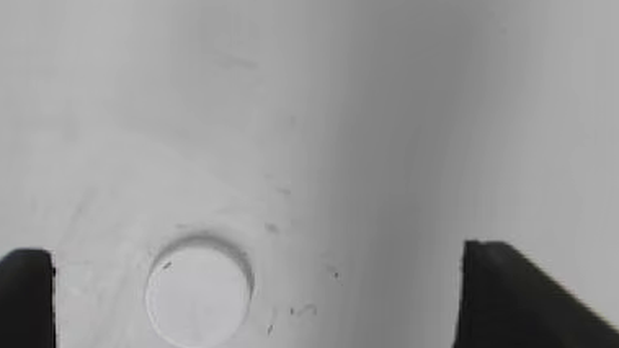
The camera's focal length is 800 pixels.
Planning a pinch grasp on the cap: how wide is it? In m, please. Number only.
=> 0.040
